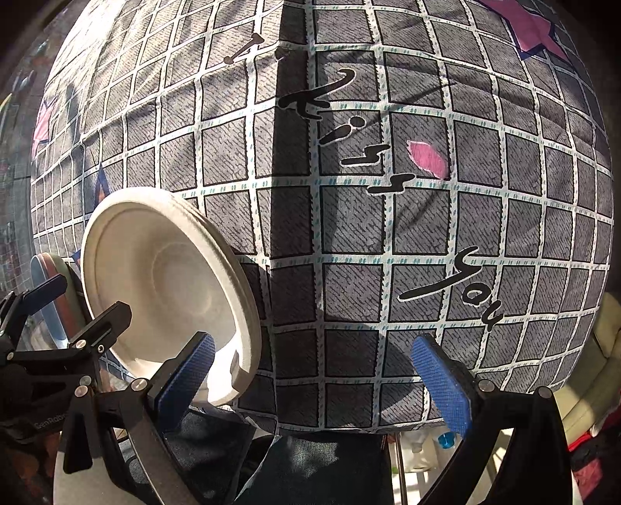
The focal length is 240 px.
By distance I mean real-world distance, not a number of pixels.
Prompt: Straight-line distance, point (421,244) to point (132,359)? Reply in plain English.
Response: The actual distance between point (421,244) and point (132,359) is close to 21.5cm.

Prompt: How far into the scene is point (421,244), counting from the camera? Reply in plain English.
Response: Measured from the camera, point (421,244) is 13.3cm away.

Prompt: what is distance of point (333,368) to the camera
Reply in plain English.
Response: The estimated depth of point (333,368) from the camera is 16.1cm.

Prompt: How do point (323,359) and point (404,163) compare, which is closer to the camera? Reply in plain English.
Response: In the comparison between point (323,359) and point (404,163), the closer to the camera is point (404,163).

Prompt: What's the range from the camera to point (132,359)? Reply in plain English.
Response: Point (132,359) appears at a camera distance of 13.0cm.

Prompt: Estimate the camera's range to point (305,268). Reply in plain English.
Response: The distance between the camera and point (305,268) comes out to 14.4cm.

Prompt: depth of point (336,404)
Reply in plain English.
Response: From the viewpoint of this photo, point (336,404) is 16.4cm away.

